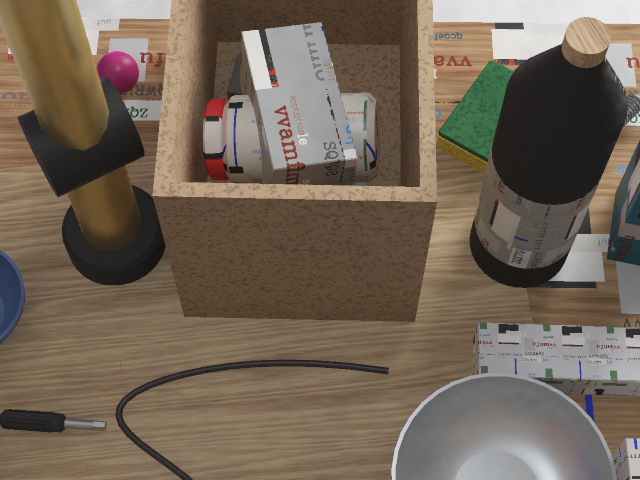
Taking depth into account, what's the distance between the box near (x=297, y=106) and pixel (x=261, y=100)?
A: 2.2 inches B: 1.1 inches
B
Find the real distance, not the image one, between pixel (x=600, y=189) and the screwdriver near (x=45, y=421).
A: 13.5 inches B: 8.7 inches C: 21.0 inches D: 5.6 inches
C
Compare the box near (x=297, y=106) with pixel (x=250, y=2): which one is closer to the camera?
A: the box near (x=297, y=106) B: pixel (x=250, y=2)
A
How much is the distance from the bottle near (x=548, y=157) to pixel (x=68, y=33)?
A: 13.5 inches B: 26.2 inches
A
Range to the bottle near (x=548, y=157)?
A: 15.9 inches B: 7.5 inches C: 33.7 inches
C
How big is the depth gap between pixel (x=495, y=27) and the screwdriver near (x=45, y=421)?
A: 15.7 inches B: 31.6 inches C: 7.8 inches
C
Give me the direct distance from pixel (x=495, y=27) to pixel (x=284, y=24).
A: 8.3 inches B: 17.6 inches
A
Report the depth value at pixel (x=9, y=291).
A: 40.9 inches B: 161.7 inches C: 321.3 inches D: 81.3 inches
A
